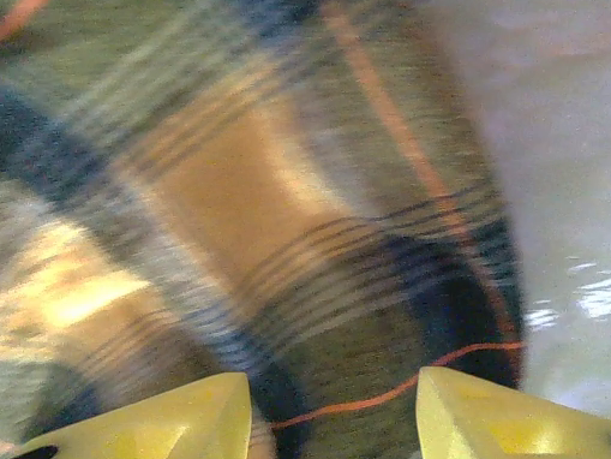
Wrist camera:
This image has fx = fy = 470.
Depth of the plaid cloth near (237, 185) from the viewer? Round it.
0.13m.
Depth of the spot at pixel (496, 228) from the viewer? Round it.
0.11m.
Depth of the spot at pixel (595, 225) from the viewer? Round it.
0.12m.
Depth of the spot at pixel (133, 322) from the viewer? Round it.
0.15m.
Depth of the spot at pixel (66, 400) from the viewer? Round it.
0.17m.
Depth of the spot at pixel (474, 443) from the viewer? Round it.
0.06m.
